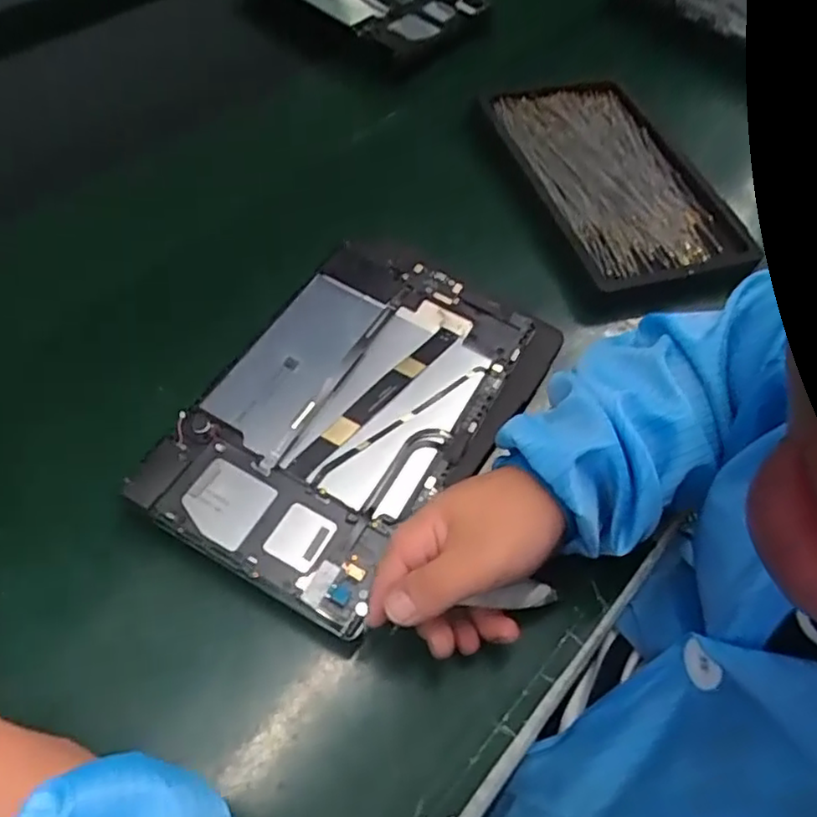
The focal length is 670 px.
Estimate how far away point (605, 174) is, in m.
0.559
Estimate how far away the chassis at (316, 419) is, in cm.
40.2
